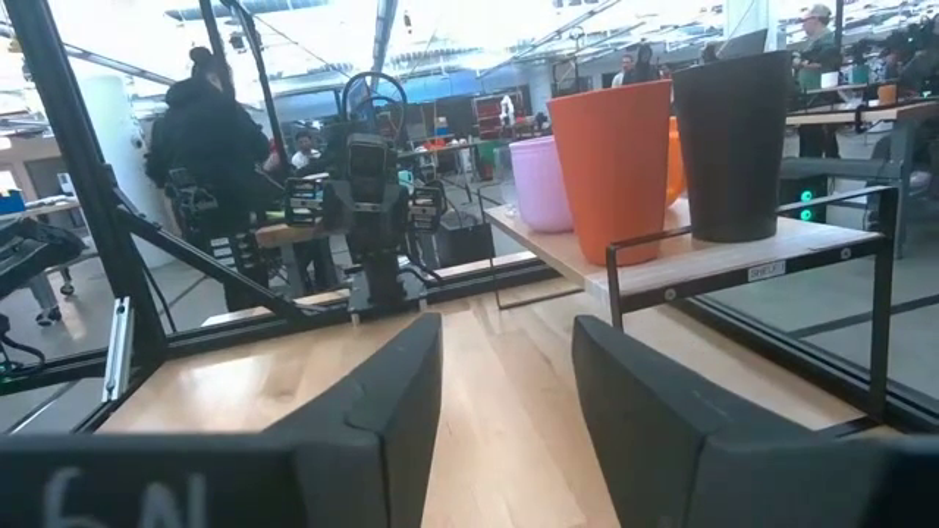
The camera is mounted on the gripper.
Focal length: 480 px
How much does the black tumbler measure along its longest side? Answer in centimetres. ~12.5 cm
